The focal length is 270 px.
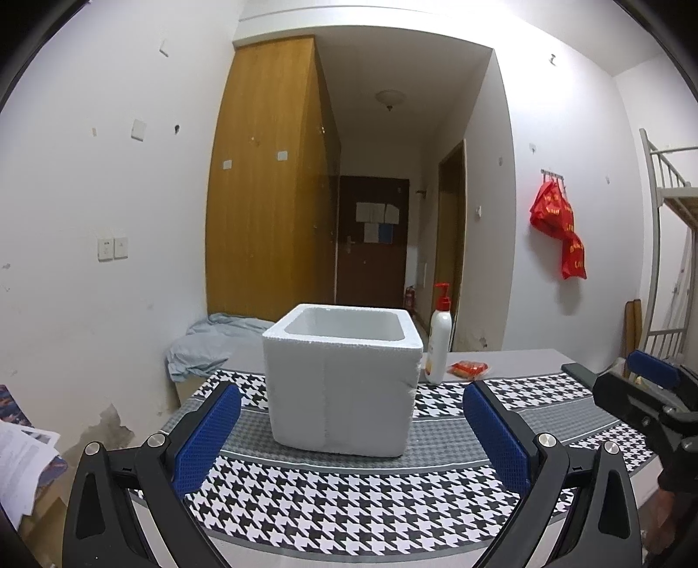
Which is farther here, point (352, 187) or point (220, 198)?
point (352, 187)

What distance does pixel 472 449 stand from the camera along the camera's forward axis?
316mm

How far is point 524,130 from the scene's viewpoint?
1.16 meters

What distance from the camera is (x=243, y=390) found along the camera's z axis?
0.46 m

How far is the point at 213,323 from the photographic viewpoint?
1.49m

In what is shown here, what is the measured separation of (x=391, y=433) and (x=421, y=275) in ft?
11.71

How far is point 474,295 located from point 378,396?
187.2cm

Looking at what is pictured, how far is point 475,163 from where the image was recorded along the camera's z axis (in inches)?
69.67

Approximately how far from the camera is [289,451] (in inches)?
12.49

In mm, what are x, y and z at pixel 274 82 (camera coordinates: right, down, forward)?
(-500, -1437, 1250)

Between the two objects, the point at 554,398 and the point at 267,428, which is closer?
the point at 267,428

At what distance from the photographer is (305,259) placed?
1859 mm

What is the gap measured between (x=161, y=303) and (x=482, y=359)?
138.9 centimetres

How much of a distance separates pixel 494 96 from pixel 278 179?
1612 mm

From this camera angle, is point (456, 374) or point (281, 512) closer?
point (281, 512)

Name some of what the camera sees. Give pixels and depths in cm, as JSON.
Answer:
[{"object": "white foam box", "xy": [343, 380], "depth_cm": 29.0}]

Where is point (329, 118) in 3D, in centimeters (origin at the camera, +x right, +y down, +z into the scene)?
(-22.5, -193.0, 231.8)

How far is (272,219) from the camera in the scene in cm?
145.2
